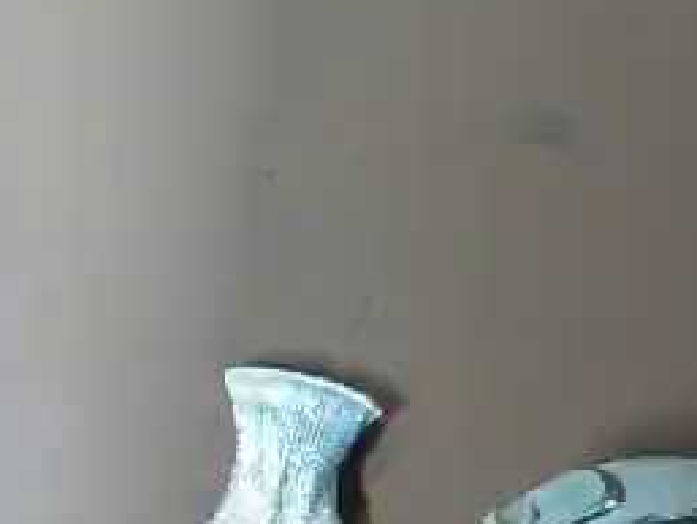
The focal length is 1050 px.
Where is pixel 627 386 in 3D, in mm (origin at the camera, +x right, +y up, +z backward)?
(165, -74, -612)

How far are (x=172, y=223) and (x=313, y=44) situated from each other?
0.13m

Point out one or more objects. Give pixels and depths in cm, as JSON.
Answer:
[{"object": "sponge", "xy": [286, 471], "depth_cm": 61.5}]

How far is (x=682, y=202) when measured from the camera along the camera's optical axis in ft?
2.00

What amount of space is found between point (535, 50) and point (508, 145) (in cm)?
5.6

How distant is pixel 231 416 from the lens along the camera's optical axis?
2.063 feet

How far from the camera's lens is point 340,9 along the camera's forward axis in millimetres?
626

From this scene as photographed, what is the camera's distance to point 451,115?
2.037ft

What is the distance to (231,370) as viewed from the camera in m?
0.62

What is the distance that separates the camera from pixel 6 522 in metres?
0.64

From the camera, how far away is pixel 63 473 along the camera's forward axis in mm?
635

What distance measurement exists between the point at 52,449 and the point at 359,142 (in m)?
0.26

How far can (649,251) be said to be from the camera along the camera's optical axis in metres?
0.61

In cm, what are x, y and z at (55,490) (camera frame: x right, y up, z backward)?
(-17.9, -14.0, -63.5)

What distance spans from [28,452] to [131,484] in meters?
0.07
